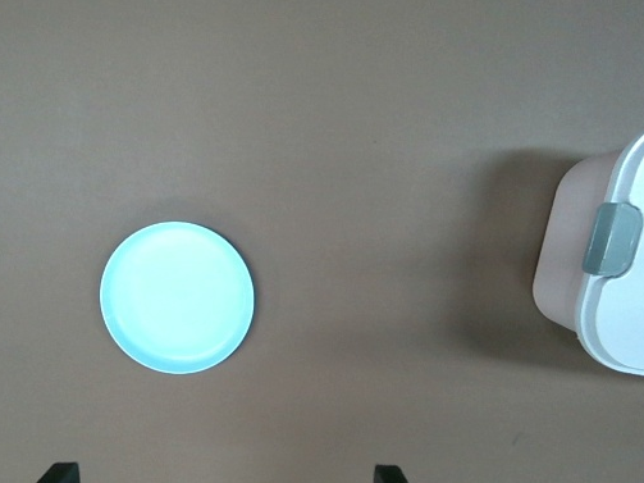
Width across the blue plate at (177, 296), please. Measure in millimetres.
187 mm
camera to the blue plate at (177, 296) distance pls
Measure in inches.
24.1 in
